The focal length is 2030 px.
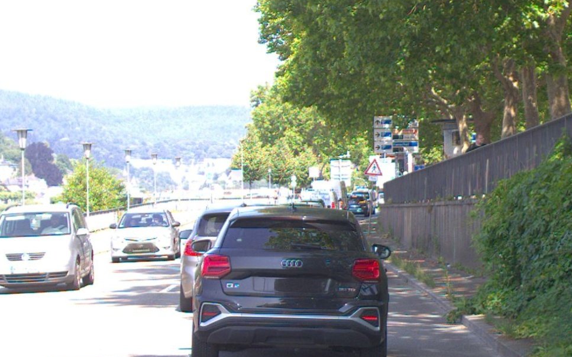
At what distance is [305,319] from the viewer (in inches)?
693

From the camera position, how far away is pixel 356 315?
17605mm

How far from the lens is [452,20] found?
47981 mm

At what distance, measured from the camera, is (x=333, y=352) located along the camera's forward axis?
17.8m

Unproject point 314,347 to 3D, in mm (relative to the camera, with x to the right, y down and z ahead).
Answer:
(256, 1477, 17800)

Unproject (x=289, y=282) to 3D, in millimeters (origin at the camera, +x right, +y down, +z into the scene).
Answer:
(29, 905, 17703)

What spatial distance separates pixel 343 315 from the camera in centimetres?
1758

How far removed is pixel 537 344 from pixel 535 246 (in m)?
5.24

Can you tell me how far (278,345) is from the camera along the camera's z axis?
58.1 ft

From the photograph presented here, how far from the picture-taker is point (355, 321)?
17625 mm

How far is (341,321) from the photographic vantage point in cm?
1762

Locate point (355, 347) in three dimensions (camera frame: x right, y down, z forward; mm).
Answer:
(605, 1467, 17679)

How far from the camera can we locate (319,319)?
57.9ft
